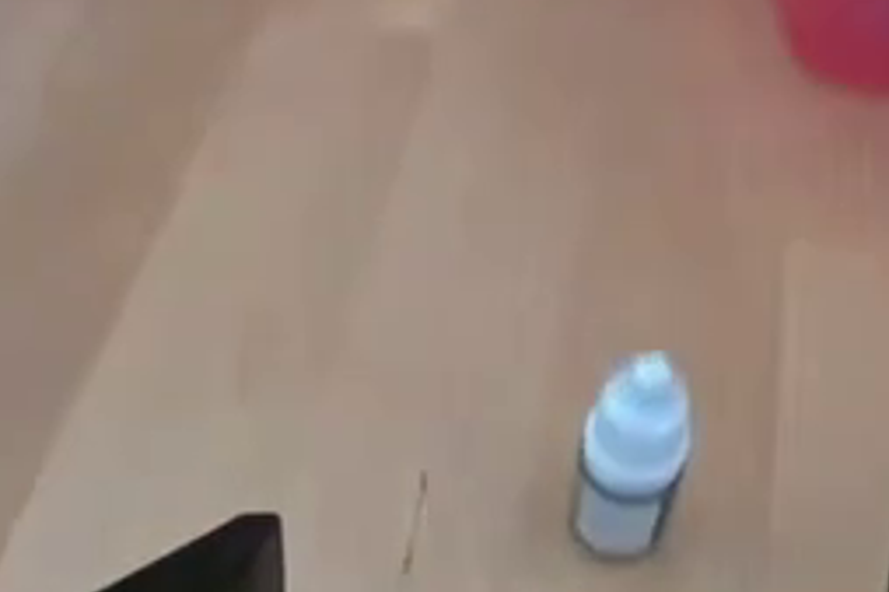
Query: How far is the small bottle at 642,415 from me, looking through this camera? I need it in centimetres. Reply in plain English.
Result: The z-distance from the camera to the small bottle at 642,415 is 18.3 centimetres.
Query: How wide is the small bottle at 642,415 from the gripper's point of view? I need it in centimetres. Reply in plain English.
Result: The real-world width of the small bottle at 642,415 is close to 1.8 centimetres.
